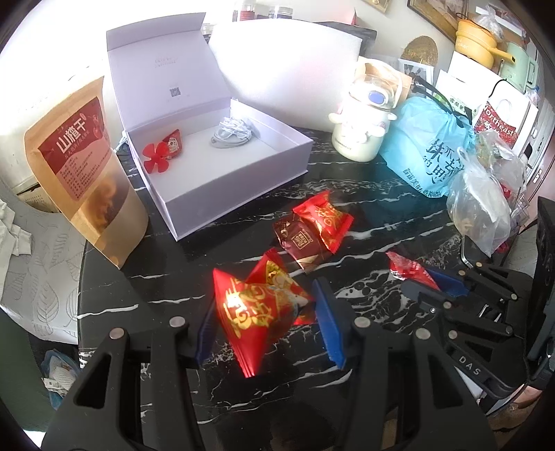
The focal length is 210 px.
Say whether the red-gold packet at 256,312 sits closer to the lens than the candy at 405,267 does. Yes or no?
Yes.

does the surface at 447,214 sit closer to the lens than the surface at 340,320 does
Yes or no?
No.

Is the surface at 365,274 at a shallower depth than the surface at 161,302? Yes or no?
No.

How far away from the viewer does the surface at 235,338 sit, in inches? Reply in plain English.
About 3.1 inches from the camera.

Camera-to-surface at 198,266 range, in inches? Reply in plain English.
It's roughly 8.4 inches from the lens.

